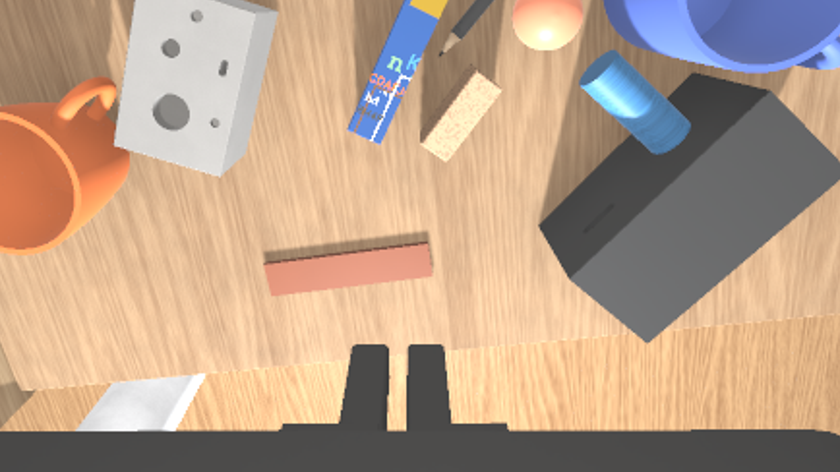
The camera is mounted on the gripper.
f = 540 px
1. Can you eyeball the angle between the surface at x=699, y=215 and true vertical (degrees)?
90 deg
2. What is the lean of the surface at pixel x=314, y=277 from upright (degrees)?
90 deg
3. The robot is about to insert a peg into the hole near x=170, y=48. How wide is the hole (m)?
0.01 m
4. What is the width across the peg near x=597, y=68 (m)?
0.03 m
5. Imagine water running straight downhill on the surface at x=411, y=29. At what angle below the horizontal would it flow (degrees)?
0 deg
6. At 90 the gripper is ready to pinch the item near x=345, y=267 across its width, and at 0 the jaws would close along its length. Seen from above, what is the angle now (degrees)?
7 deg
